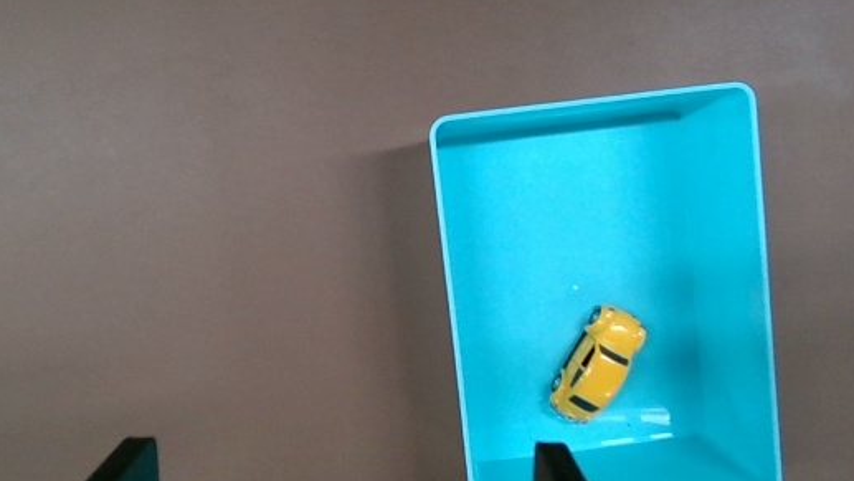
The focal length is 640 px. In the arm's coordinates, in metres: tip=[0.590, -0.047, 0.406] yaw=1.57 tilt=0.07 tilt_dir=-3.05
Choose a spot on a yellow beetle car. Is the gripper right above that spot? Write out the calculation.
Yellow beetle car: pixel (593, 374)
Spot straight below the gripper: (380, 267)
Gap right in the picture ≈ 0.184 m
Gap up in the picture ≈ -0.092 m
Picture right, in the arm's axes = (cos(yaw), sin(yaw)) = (cos(1.57), sin(1.57)) = (0.001, 1.000)
Picture up, in the arm's axes = (-sin(yaw), cos(yaw)) = (-1.000, 0.001)
Move = gap right × picture right + gap up × picture up = 0.184 × (0.001, 1.000) + (-0.092) × (-1.000, 0.001) = (0.092, 0.184) m
New position = tip + move = (0.590, -0.047) + (0.092, 0.184) = (0.682, 0.137) m
Length of the move = √(0.092² + 0.184²) = 0.206 m
Lined up (within 0.02 m)? 0.206 ≥ 0.02, so no
